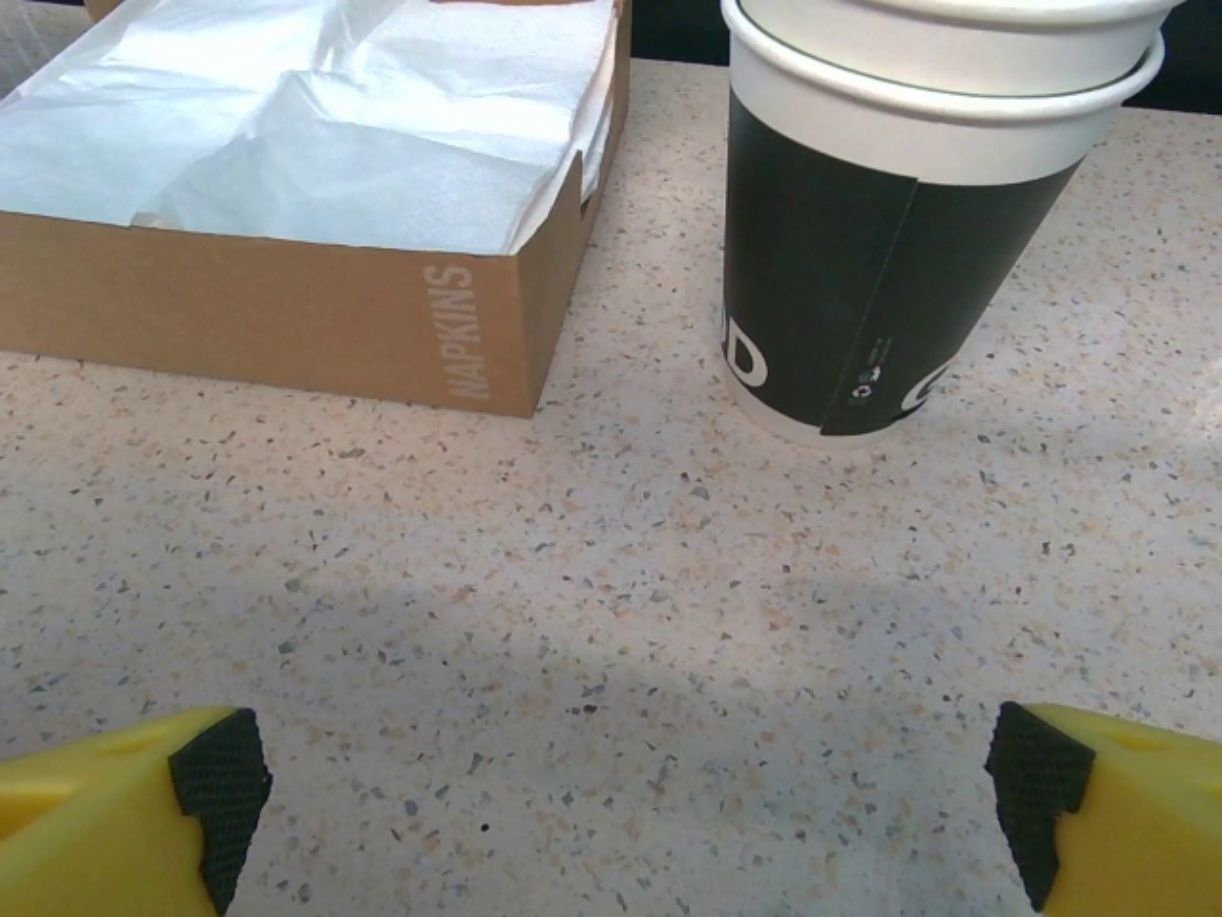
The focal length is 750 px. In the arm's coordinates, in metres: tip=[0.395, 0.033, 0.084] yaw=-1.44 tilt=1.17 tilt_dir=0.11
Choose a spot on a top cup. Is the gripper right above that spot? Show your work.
Top cup: pixel (948, 46)
Going straight down, the gripper lands at: (610, 880)
Offset right in the picture: about 0.055 m
Offset up in the picture: about 0.102 m
Picture right, in the arm's axes = (cos(yaw), sin(yaw)) = (cos(-1.44), sin(-1.44)) = (0.130, -0.991)
Picture up, in the arm's axes = (-sin(yaw), cos(yaw)) = (0.991, 0.130)
Move = offset right * picture right + offset up * picture up = 0.055 * (0.130, -0.991) + 0.102 * (0.991, 0.130) = (0.108, -0.041) m
New position = tip + move = (0.395, 0.033) + (0.108, -0.041) = (0.503, -0.008) m
Length of the move = sqrt(0.108^2 + (-0.041)^2) = 0.116 m
Lined up (within 0.02 m)? 0.116 >= 0.02, so no
